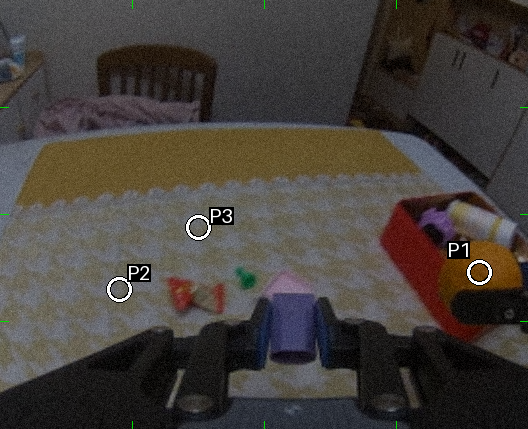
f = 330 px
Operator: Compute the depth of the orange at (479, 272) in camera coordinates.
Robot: 14.9 centimeters
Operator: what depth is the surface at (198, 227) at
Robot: 38.4 centimeters
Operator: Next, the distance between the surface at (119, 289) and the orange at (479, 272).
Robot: 30.7 centimeters
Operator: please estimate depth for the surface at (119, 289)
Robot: 30.3 centimeters
